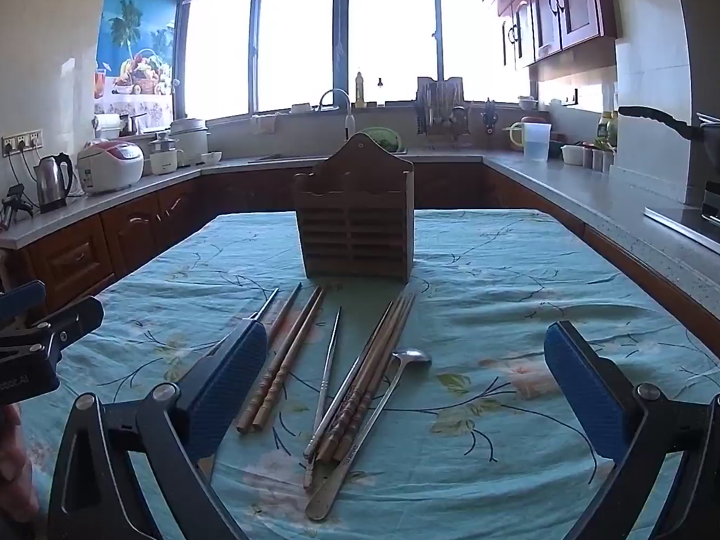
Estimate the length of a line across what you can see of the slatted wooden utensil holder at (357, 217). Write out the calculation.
Actual size: about 19.4 cm
Opposite edges: (352, 277), (355, 134)
Size in pixels = sqrt((355 - 352)^2 + (277 - 134)^2) = 143 px
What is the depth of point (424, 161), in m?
1.47
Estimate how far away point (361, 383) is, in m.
0.24
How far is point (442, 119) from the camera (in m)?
1.76
